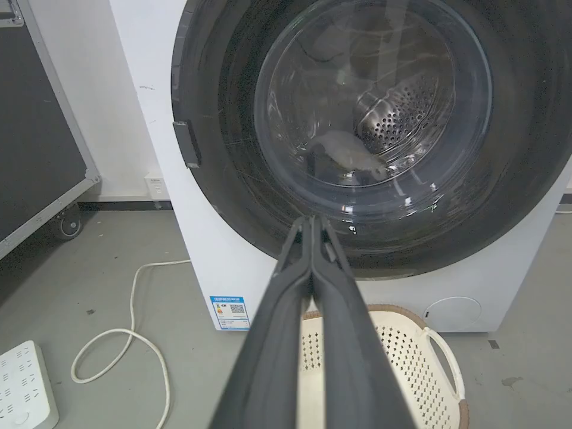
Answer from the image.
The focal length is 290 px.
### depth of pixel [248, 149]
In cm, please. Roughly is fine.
roughly 41 cm

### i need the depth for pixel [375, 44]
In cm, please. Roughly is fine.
roughly 35 cm

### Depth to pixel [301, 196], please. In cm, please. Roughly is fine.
roughly 46 cm

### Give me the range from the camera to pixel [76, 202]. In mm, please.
roughly 1150 mm

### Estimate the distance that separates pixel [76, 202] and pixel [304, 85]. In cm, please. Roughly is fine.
roughly 112 cm

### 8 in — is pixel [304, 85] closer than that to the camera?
no

